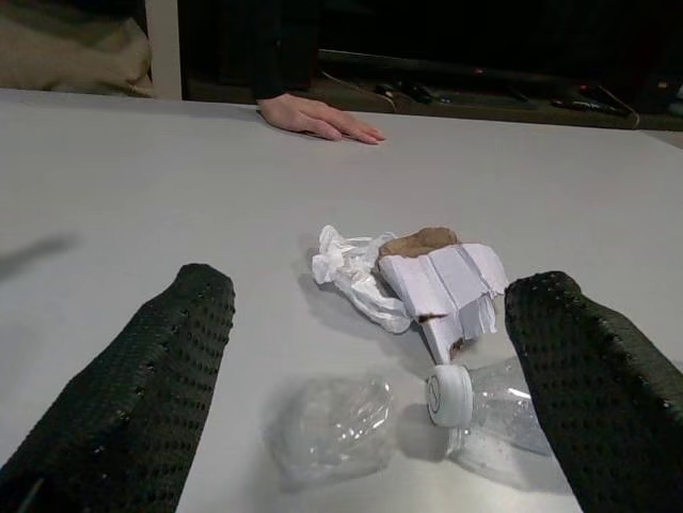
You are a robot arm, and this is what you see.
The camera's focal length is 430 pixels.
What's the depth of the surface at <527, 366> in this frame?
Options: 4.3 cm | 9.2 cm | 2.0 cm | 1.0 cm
9.2 cm
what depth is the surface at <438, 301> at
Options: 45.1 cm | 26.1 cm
26.1 cm
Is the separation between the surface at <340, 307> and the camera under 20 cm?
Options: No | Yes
No
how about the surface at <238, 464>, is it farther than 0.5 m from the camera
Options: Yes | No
No
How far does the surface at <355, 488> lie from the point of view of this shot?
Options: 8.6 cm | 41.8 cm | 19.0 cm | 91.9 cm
19.0 cm
